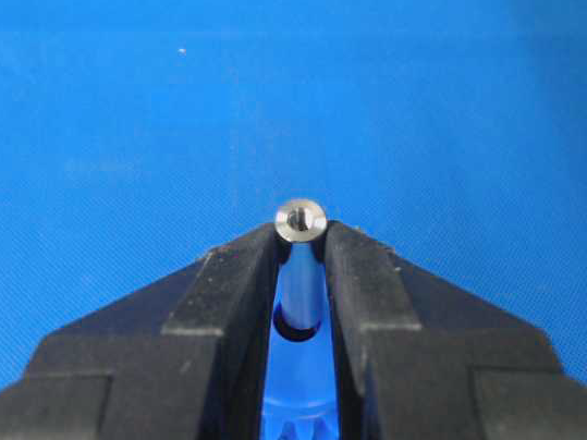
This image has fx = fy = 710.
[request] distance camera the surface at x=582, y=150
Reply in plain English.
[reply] From where the picture was taken, the surface at x=582, y=150 is about 27.2 centimetres away.
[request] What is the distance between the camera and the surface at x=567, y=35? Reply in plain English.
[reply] The surface at x=567, y=35 lies at roughly 29.5 centimetres from the camera.
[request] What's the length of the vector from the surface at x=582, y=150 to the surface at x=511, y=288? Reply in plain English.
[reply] The direct distance between the surface at x=582, y=150 and the surface at x=511, y=288 works out to 6.5 centimetres.
